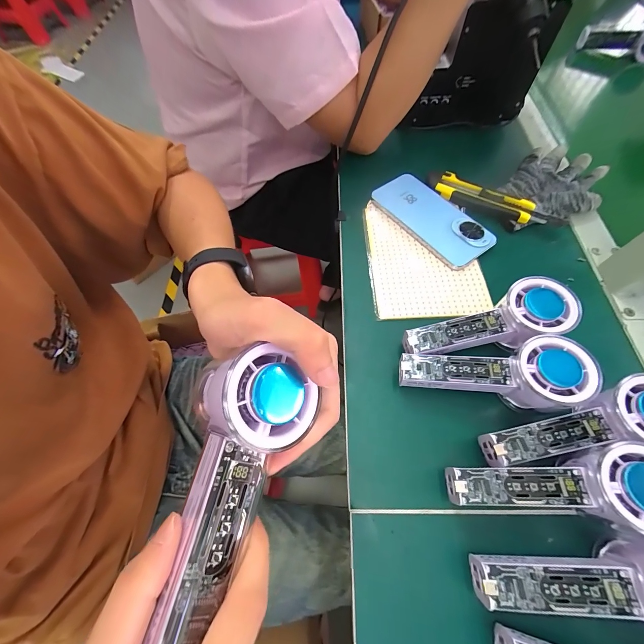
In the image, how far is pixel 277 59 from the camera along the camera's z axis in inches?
13.06

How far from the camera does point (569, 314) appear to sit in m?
0.259

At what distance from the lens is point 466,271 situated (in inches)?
13.67

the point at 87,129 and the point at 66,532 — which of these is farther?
the point at 66,532

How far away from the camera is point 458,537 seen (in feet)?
0.769

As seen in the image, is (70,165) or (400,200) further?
(400,200)

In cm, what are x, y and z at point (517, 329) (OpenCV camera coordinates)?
(18.0, 0.7, 27.0)

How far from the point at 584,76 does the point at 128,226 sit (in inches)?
38.93

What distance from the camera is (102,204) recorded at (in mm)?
267

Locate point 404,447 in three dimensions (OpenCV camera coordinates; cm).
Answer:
(7.5, 11.4, 26.8)

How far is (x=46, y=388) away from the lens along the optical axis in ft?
0.762

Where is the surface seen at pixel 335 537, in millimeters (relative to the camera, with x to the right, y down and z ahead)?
(21, 334, 456)

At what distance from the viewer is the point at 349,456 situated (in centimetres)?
26.4

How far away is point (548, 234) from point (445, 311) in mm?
181

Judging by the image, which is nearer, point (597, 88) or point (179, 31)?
point (179, 31)

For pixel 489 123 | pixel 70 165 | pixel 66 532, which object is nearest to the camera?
pixel 70 165

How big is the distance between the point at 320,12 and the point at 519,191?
0.326 meters

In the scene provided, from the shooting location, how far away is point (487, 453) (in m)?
0.253

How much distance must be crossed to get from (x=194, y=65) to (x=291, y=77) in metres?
0.164

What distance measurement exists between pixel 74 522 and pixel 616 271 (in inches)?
25.53

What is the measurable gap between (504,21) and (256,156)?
0.403m

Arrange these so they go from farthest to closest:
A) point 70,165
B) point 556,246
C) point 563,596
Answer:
point 556,246 > point 70,165 > point 563,596

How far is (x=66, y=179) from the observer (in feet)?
0.784
